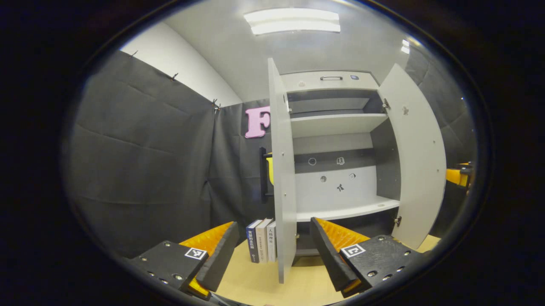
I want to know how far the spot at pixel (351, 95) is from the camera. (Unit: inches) Estimated at 17.7 inches.
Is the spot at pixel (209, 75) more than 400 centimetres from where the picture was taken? nope
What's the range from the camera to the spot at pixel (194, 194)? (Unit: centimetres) 91.0 centimetres or so.
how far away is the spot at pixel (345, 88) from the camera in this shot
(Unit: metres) That's 0.396 metres.
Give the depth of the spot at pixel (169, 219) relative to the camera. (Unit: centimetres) Approximately 63.7 centimetres.
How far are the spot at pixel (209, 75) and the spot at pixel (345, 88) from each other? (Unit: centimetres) About 204.9 centimetres apart.
